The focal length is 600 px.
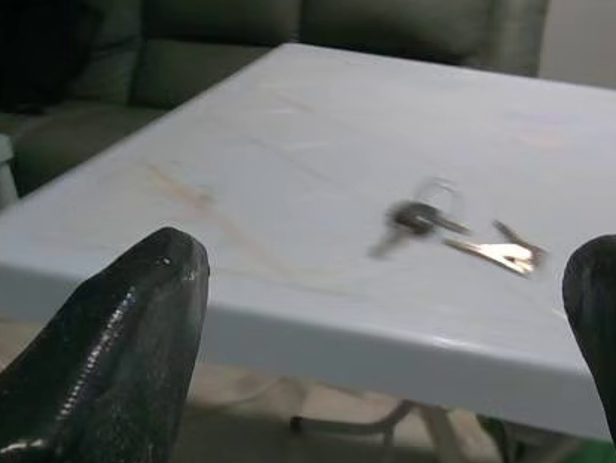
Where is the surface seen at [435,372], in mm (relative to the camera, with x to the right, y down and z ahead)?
(61, 68, 288)

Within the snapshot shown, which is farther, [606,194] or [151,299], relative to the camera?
[606,194]

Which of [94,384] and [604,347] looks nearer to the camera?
[94,384]

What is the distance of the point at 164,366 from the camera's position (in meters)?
0.079

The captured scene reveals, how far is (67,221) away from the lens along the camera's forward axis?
1.281 feet

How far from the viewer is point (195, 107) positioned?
66.6 cm

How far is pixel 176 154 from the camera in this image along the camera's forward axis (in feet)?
1.688

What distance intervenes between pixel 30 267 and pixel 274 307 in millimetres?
137

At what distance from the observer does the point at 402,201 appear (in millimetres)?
453

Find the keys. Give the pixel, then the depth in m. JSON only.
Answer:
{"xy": [417, 218], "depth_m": 0.403}

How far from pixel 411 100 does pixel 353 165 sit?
326mm

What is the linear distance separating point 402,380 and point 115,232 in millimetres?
198

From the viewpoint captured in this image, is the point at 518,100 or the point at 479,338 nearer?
the point at 479,338

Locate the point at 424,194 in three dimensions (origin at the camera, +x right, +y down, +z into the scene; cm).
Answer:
(9.1, -2.9, 46.7)

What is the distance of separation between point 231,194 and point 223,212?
32 millimetres

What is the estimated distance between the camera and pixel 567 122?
0.778m

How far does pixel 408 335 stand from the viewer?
300mm

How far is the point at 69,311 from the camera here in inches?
2.82
